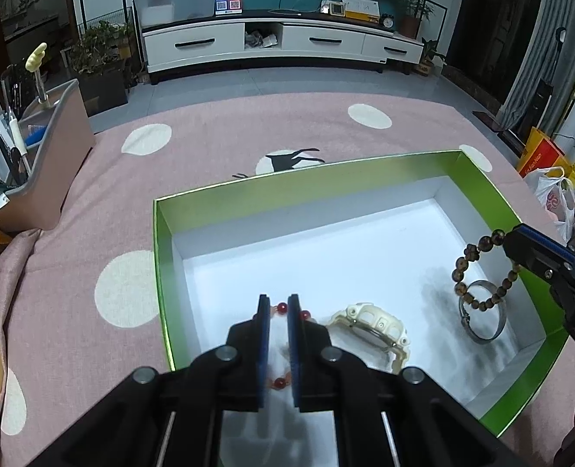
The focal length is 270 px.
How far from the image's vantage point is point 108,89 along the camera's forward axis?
3.540 feet

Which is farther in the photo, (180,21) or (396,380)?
(180,21)

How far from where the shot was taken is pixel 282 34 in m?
1.323

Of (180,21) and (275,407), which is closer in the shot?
(275,407)

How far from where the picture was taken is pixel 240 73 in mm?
1453

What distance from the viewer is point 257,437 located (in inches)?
5.23

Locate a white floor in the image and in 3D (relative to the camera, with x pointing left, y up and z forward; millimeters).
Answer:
[219,85], at (384, 852, 1330)

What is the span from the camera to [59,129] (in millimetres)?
198

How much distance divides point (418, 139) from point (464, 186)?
0.526 ft

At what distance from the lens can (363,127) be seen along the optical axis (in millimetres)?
351

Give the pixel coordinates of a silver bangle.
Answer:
[483,312]

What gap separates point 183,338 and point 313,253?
0.126 m

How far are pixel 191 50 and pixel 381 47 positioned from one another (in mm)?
1327

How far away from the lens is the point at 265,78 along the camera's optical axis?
1424mm

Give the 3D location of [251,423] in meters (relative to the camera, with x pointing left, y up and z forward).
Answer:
(0.022, -0.122, 0.138)

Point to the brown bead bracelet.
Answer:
[472, 271]

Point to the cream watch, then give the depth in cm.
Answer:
[372, 332], 15.0 cm

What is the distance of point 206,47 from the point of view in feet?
4.100

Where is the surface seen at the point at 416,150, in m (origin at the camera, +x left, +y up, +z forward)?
(-0.184, 0.116, 0.333)

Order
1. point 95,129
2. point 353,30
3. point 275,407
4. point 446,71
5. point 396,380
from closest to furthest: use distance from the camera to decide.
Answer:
point 396,380, point 275,407, point 95,129, point 353,30, point 446,71

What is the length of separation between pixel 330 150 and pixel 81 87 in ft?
5.082
